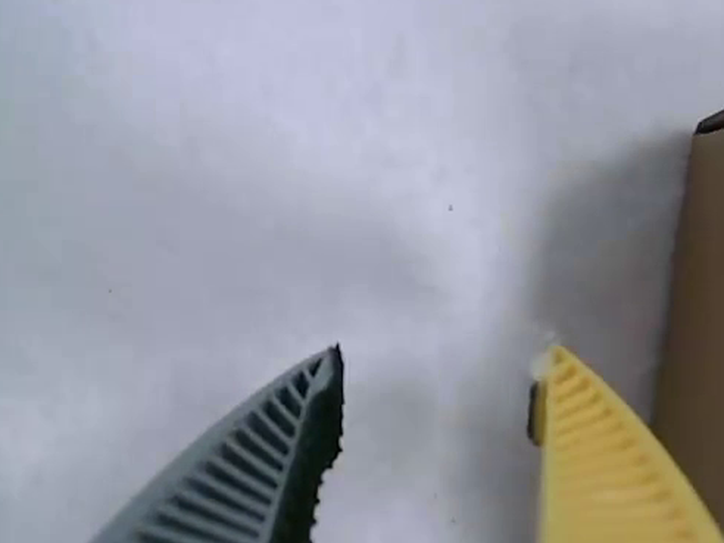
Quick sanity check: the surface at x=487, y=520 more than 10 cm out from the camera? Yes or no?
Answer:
yes
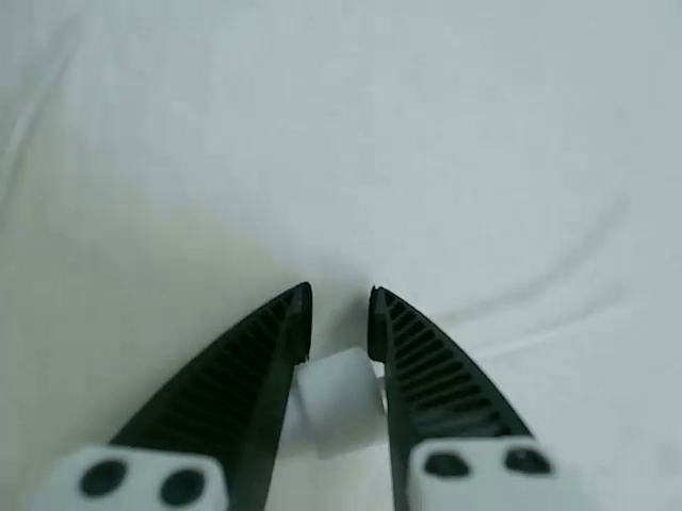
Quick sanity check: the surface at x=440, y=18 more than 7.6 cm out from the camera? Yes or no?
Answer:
yes
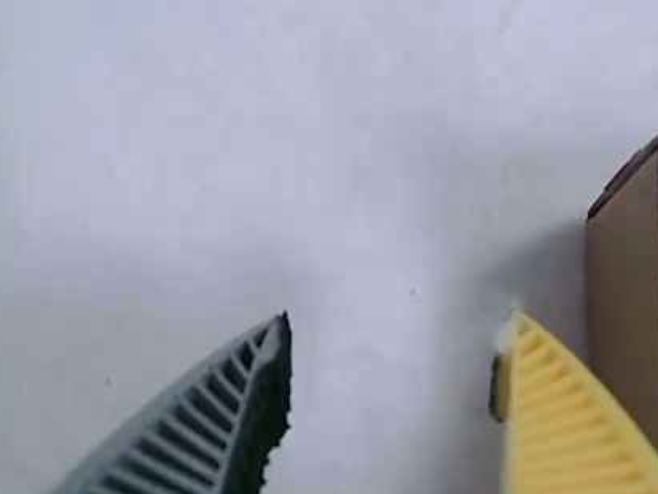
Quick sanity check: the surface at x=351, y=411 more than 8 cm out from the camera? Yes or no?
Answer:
yes
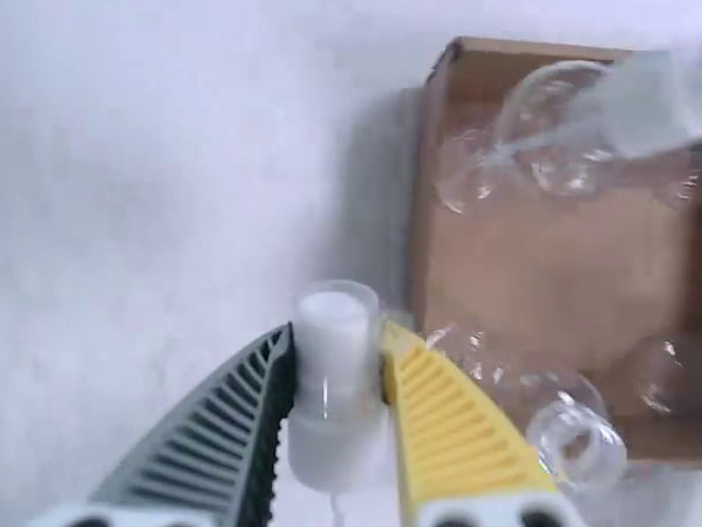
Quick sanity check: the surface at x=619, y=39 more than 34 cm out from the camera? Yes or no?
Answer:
no
